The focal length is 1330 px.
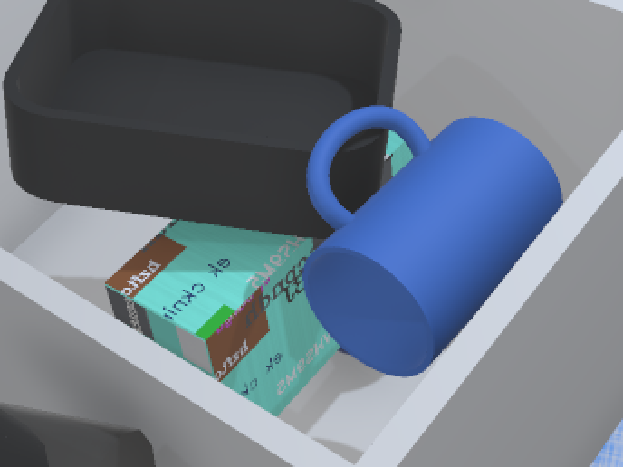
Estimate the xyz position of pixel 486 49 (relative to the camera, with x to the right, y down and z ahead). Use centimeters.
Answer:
(9.5, -10.0, 72.6)

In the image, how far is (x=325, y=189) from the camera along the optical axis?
0.576 metres

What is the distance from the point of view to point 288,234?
630mm

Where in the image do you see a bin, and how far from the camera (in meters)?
(200,82), 0.717 meters

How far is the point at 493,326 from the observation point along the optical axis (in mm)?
534

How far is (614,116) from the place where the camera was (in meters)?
0.700

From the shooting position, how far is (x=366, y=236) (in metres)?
0.562

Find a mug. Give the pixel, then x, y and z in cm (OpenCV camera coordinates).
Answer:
(422,236), at (4.7, 0.1, 56.3)

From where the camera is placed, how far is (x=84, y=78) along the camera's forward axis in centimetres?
71.3

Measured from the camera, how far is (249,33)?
28.35 inches

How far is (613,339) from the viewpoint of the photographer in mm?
672
